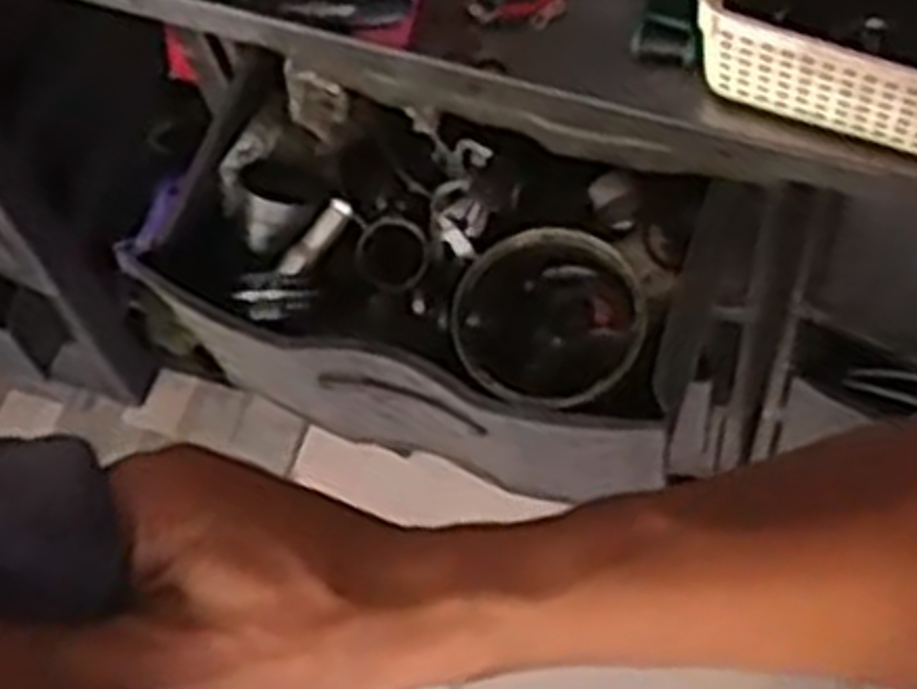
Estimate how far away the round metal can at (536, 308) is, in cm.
80.5
